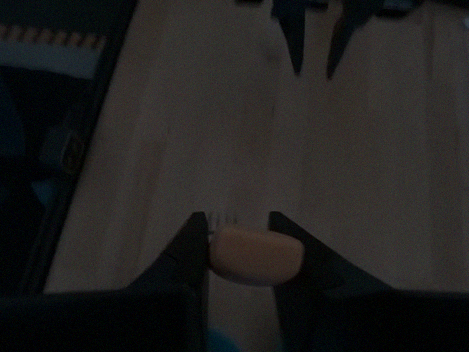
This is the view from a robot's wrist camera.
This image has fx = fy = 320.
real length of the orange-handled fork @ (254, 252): 21 mm
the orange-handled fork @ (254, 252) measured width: 12 mm
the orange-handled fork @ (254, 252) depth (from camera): 71 mm
